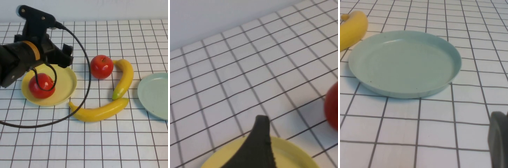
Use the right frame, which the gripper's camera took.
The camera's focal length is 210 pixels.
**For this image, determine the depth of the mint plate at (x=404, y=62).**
15.0 in.

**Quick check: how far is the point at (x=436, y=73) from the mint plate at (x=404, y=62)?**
2.5 in.

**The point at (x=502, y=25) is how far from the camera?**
20.7 in.

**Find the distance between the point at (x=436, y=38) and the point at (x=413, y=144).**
9.4 in.

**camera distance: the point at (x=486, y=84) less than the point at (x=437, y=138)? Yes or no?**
No.

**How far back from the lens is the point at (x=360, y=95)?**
12.5 in.

